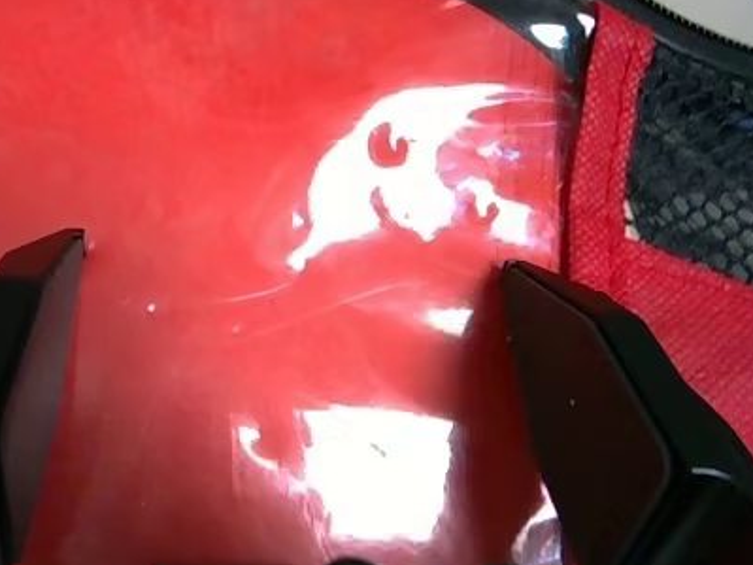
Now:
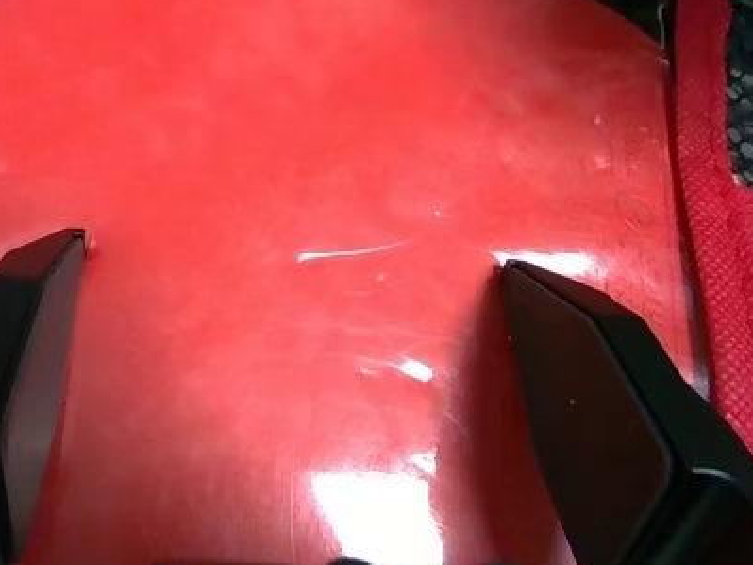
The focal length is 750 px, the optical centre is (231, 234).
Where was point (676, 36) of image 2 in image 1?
[588, 70]
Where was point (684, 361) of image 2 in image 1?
hidden
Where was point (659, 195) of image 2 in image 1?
[543, 247]
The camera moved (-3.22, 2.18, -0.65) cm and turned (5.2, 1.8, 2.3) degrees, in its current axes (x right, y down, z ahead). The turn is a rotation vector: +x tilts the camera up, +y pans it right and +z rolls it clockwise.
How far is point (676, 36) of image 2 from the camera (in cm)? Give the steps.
Match in image 1: (588, 70)
Lens distortion: small
Corrected for the turn = (588, 70) rotated by (-5.2, -1.8, -2.3) degrees = (549, 129)
Shift in x = 549 − 676 = -127 px
Pixels from centre = 549 − 231 = 318 px
Depth = (focal length × move right − pixels from centre × move ahead) / shift = (750 × (-3.22) − 318 × (-0.65)) / (-127) = (-2415 − (-206.7)) / (-127) = -2208.3 / (-127) = 17.4 cm
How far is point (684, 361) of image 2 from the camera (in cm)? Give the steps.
Match in image 1: hidden, so can't triangulate
Depth ≈ 14.3 cm
